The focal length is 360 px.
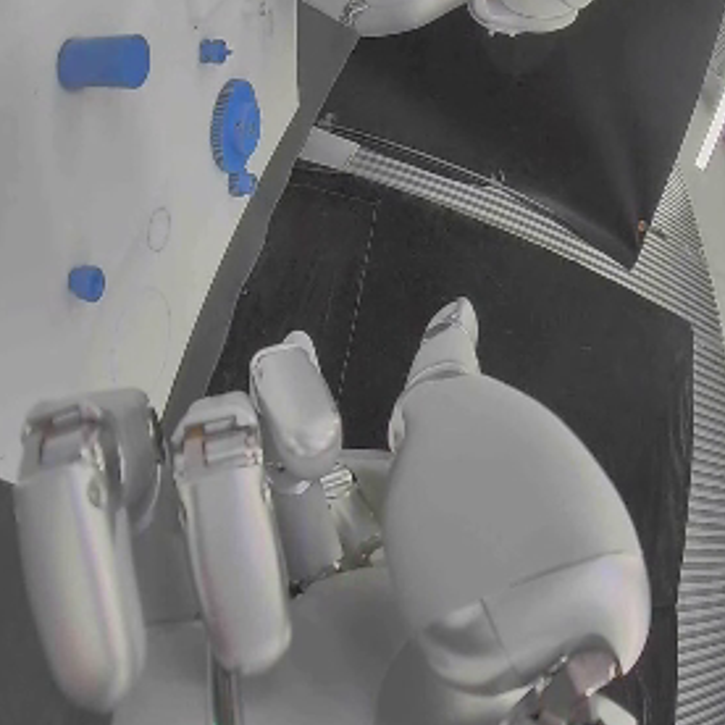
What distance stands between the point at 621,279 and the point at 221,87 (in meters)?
1.310

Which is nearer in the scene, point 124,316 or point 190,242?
point 124,316

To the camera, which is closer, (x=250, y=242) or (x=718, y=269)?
(x=250, y=242)

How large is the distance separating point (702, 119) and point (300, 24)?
299.0cm

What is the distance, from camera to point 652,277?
1.071 meters

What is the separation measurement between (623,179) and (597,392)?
1.817 feet

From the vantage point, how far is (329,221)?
0.918 meters

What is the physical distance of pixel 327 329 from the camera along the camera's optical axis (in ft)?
2.766

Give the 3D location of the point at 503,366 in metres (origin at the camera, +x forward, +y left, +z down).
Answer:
(0.830, -0.346, 0.009)

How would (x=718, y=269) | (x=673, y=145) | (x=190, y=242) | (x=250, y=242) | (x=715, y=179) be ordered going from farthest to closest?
(x=715, y=179), (x=718, y=269), (x=673, y=145), (x=250, y=242), (x=190, y=242)

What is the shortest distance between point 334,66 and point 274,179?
241 mm

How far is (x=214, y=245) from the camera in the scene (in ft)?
0.963

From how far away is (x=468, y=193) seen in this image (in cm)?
104.6

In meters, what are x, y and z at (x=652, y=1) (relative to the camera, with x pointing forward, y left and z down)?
(0.500, -0.690, -0.730)

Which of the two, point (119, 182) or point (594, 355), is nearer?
point (119, 182)

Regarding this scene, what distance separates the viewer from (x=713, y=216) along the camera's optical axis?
1.296 m

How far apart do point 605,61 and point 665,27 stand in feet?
0.635

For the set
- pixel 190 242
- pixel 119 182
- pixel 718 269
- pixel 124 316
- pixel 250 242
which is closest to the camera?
pixel 119 182

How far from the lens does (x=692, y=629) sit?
637mm

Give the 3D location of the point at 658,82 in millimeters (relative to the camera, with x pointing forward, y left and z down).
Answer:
(623, -780, -618)

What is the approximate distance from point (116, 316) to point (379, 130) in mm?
984

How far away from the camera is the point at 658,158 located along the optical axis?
755 millimetres

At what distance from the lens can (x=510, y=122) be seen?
860 mm
